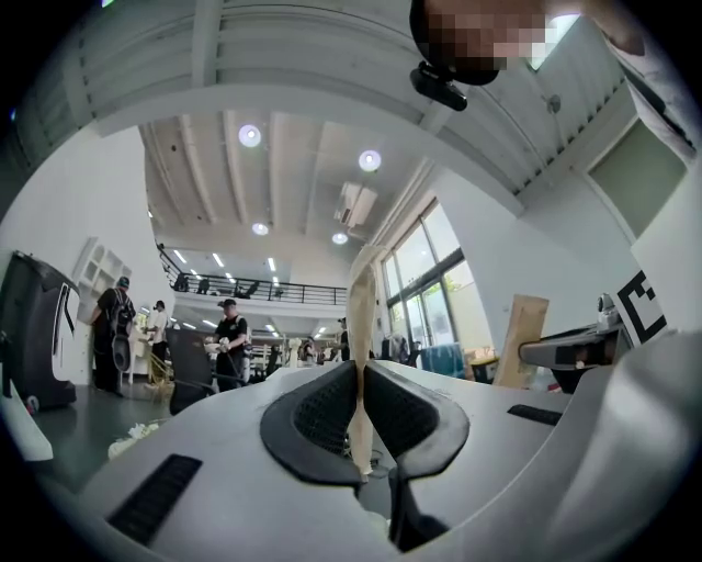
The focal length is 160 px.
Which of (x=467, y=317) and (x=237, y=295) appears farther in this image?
(x=237, y=295)

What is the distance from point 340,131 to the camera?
3.424 metres

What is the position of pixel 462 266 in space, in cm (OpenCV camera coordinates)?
(221.9, -27.7, 309.2)

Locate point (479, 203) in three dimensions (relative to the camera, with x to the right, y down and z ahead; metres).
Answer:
(2.194, -1.336, 2.372)

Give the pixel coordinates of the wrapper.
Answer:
(361,319)

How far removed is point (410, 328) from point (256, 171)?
22.314 ft

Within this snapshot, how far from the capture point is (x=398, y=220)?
4.771m

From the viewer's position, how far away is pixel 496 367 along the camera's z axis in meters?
1.778

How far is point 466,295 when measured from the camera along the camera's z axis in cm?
292.3

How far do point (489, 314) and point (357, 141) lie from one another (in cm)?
492.4

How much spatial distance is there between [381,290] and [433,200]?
3287 mm

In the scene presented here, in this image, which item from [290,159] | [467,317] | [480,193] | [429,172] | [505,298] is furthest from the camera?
[290,159]

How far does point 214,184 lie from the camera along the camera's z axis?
14.143 ft

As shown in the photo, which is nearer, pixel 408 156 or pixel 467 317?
pixel 467 317

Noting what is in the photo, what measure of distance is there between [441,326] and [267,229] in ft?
18.880

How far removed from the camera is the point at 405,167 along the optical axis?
13.980ft

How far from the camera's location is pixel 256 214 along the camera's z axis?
583.7 centimetres

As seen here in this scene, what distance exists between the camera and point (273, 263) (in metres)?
6.218
